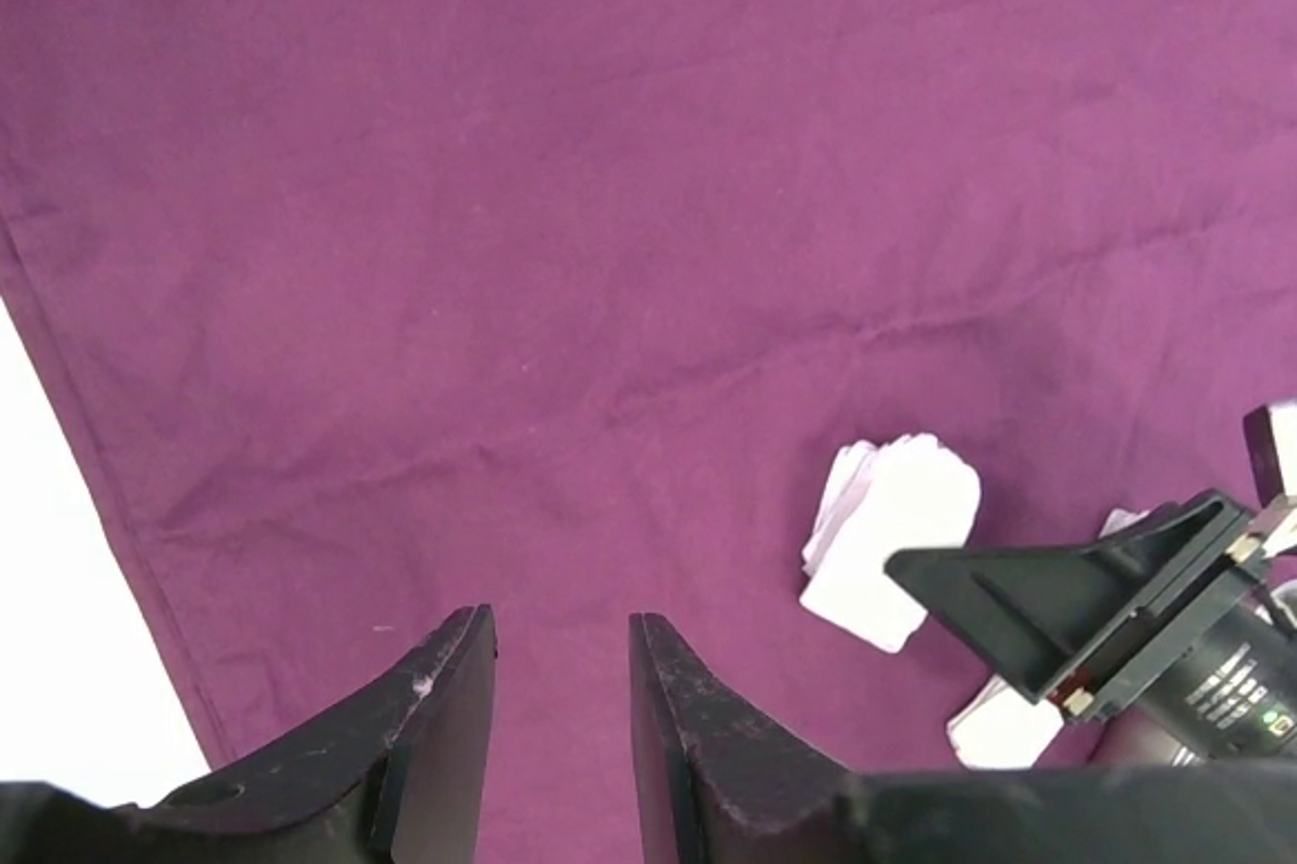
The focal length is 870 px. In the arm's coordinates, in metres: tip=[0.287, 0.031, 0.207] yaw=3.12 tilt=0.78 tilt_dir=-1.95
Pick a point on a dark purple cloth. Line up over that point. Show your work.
Dark purple cloth: pixel (425, 300)
Going straight down, the gripper lands at: (409, 492)
Offset right in the picture ≈ 0.008 m
Offset up in the picture ≈ 0.070 m
Picture right, in the arm's axes = (cos(yaw), sin(yaw)) = (cos(3.12), sin(3.12)) = (-1.000, 0.022)
Picture up, in the arm's axes = (-sin(yaw), cos(yaw)) = (-0.022, -1.000)
Move = offset right * picture right + offset up * picture up = 0.008 * (-1.000, 0.022) + 0.070 * (-0.022, -1.000) = (-0.010, -0.070) m
Target = tip + move = (0.287, 0.031) + (-0.010, -0.070) = (0.277, -0.039) m
Distance to move = sqrt((-0.010)^2 + (-0.070)^2) = 0.071 m
Lined up to begin with (within 0.02 m)? 0.071 >= 0.02, so no
